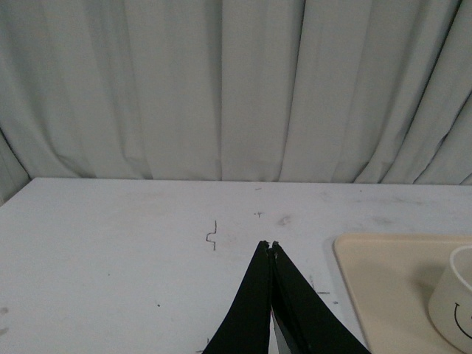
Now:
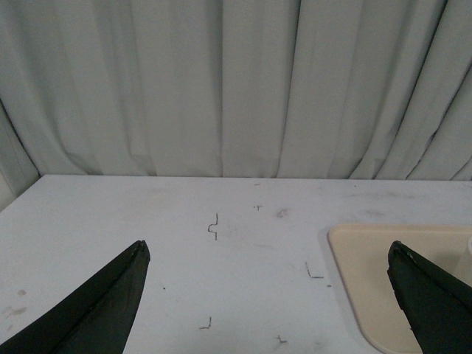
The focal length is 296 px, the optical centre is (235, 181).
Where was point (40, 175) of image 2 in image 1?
[31, 178]
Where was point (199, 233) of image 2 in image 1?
[196, 242]
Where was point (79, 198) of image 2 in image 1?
[70, 203]
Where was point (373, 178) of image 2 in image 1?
[379, 182]
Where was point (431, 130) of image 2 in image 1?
[441, 133]
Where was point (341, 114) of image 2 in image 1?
[348, 116]
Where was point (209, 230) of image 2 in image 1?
[207, 239]
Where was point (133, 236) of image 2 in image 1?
[126, 246]
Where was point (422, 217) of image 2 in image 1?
[432, 224]
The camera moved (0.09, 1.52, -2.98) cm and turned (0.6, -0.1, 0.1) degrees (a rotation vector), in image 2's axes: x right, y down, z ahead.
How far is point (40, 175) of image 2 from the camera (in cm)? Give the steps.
Same point in image 1: (31, 178)
Lens distortion: small
With the camera's turn undone = (31, 178) rotated by (-0.6, 0.1, -0.1) degrees = (32, 181)
Shift in x = 32 - 40 = -8 px, too small to triangulate
Estimated depth ≈ 64.8 cm
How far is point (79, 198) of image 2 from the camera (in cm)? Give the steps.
Same point in image 1: (70, 203)
Lens distortion: small
With the camera's turn undone = (70, 203) rotated by (-0.6, 0.1, -0.1) degrees = (71, 206)
Shift in x = 71 - 79 = -8 px, too small to triangulate
Estimated depth ≈ 57.5 cm
